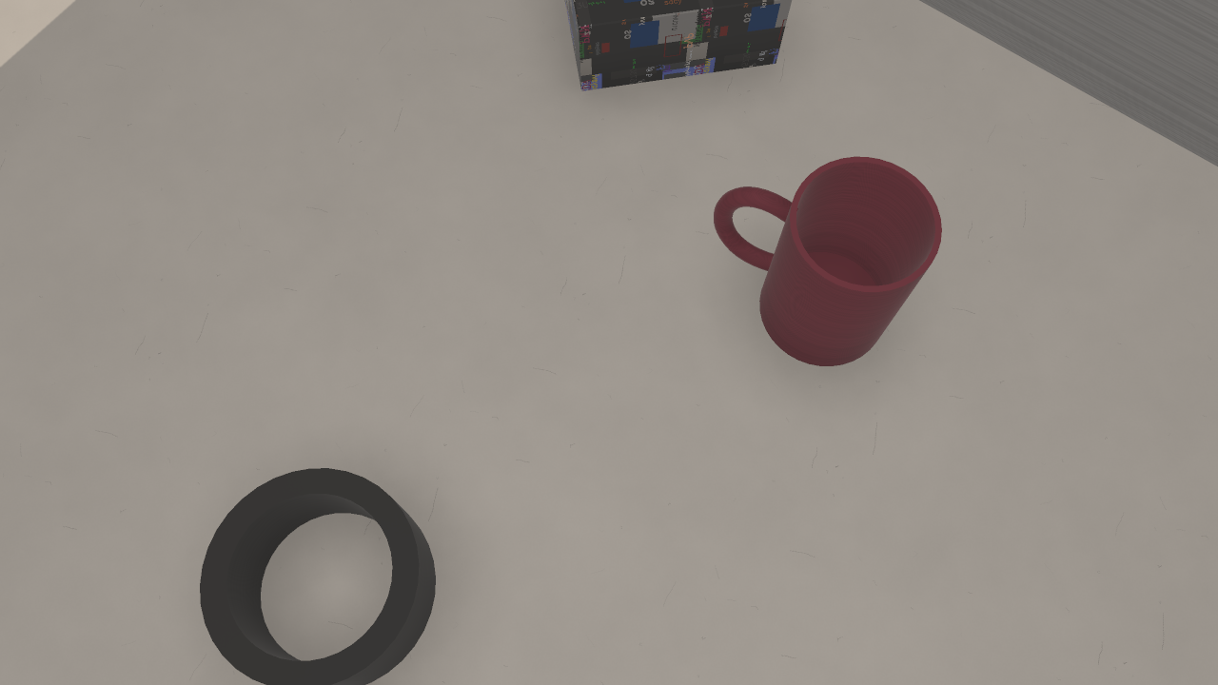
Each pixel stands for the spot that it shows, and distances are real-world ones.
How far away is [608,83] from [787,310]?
0.193m

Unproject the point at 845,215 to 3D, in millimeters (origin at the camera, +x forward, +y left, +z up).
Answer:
(530, -124, 67)

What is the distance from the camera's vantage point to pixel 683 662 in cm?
49.9

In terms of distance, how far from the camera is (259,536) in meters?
0.491

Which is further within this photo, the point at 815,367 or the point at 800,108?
the point at 800,108

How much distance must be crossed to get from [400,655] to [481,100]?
324 mm

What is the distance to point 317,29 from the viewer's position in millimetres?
631

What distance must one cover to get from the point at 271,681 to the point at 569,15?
1.334ft

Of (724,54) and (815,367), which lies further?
(724,54)

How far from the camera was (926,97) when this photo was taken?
613 mm

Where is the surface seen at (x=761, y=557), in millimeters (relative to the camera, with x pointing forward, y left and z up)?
(516, -78, -110)

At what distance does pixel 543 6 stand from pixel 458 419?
27.3 centimetres

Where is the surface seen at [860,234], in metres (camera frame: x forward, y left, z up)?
(0.542, -0.135, 0.058)

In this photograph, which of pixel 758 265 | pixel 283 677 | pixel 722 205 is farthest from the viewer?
pixel 758 265

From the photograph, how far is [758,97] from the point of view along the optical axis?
2.011ft

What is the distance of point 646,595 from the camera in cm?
51.0

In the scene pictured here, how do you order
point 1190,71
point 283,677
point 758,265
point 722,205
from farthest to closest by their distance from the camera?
1. point 1190,71
2. point 758,265
3. point 722,205
4. point 283,677

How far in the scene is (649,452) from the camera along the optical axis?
53.6 centimetres

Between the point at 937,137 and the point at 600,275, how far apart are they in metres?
0.220

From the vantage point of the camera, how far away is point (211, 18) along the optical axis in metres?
0.634

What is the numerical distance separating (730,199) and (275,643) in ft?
1.028

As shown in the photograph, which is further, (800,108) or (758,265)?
(800,108)

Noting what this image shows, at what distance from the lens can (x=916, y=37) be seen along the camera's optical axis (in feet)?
2.061
